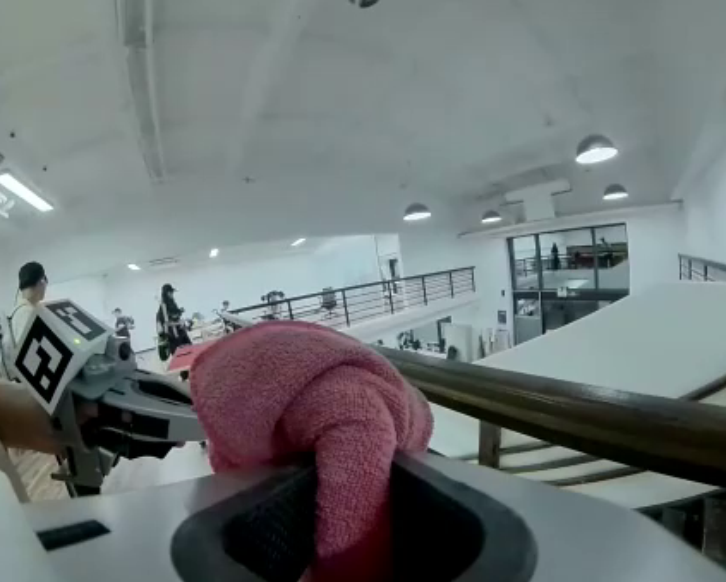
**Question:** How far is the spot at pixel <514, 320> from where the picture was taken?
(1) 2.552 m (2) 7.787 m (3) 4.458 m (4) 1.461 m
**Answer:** (2)

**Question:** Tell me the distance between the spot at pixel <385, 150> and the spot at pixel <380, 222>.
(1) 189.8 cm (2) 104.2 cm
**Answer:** (1)

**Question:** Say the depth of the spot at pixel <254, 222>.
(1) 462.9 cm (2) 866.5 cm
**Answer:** (1)

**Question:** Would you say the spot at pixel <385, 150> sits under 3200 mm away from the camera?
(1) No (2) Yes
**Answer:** (1)

